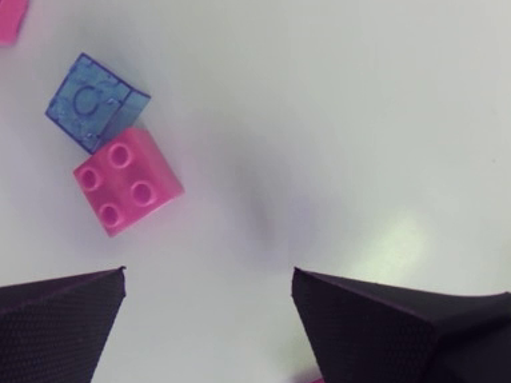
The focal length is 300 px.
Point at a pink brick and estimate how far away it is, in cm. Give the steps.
Pixel: (127, 180)
Opposite edges: (89, 201), (161, 156)
Size in pixels = √((161 - 89)² + (201 - 156)²) = 85 px
Real size ≈ 3.3 cm
Depth = focal length · real size / size in pixels = 300 · 3.3 / 85 = 11.6 cm
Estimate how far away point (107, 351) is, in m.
0.146
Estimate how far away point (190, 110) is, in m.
0.121
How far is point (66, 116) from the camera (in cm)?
11.0
